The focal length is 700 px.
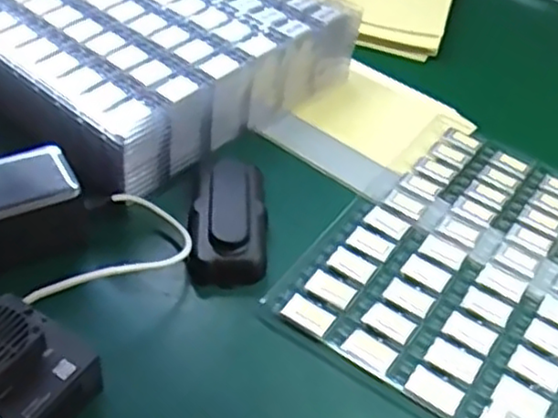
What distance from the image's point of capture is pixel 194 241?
1.478ft

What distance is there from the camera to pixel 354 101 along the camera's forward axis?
0.627 meters

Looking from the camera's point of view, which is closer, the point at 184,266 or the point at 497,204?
the point at 184,266

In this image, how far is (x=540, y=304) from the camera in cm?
46.2

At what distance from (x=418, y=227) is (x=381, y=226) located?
0.027m

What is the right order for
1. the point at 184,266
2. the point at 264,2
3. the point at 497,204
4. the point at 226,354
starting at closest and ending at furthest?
the point at 226,354, the point at 184,266, the point at 497,204, the point at 264,2

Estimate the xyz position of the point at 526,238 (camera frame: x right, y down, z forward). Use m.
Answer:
(0.175, 0.021, 0.507)

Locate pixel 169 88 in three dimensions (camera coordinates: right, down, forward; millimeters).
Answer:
(-78, -85, 488)

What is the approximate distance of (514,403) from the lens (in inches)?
15.97

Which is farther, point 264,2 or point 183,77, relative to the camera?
point 264,2

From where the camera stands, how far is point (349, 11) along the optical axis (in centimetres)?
58.3

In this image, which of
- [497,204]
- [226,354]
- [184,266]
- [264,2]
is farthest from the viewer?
[264,2]

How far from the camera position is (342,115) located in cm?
61.5

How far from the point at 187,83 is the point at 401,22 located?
315 millimetres

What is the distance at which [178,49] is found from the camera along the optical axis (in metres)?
0.521

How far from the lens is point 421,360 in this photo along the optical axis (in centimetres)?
42.1

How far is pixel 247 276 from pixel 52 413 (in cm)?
15.2

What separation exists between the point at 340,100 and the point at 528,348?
27.9 centimetres

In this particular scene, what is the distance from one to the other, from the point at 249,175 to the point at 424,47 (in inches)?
11.26

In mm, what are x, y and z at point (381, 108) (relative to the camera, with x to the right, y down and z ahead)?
(90, -89, 627)

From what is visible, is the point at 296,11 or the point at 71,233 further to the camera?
the point at 296,11

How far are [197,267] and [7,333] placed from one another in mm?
129

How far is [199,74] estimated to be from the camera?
0.496 meters
